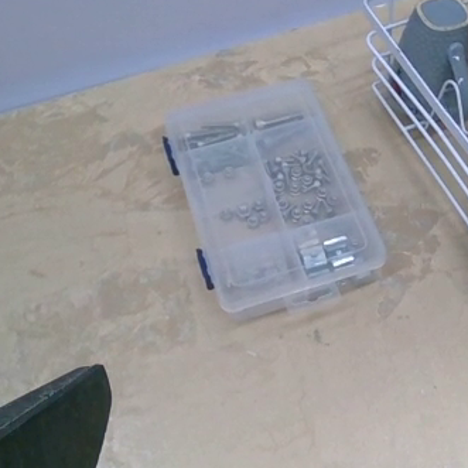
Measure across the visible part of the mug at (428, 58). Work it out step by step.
Actual size ≈ 4.8 cm
Opposite edges: (408, 59), (467, 58)
Size in pixels = sqrt((467 - 408)^2 + (59 - 58)^2) = 59 px
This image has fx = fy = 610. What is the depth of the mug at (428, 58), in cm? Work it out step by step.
Depth = focal length * actual size / size in pixels = 610 * 4.8 / 59 = 49.6 cm
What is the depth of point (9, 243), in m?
0.518
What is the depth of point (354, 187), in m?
0.504
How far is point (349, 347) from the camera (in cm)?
48.2
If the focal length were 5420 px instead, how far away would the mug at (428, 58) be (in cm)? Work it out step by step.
Depth = focal length * actual size / size in pixels = 5420 * 4.8 / 59 = 440.9 cm
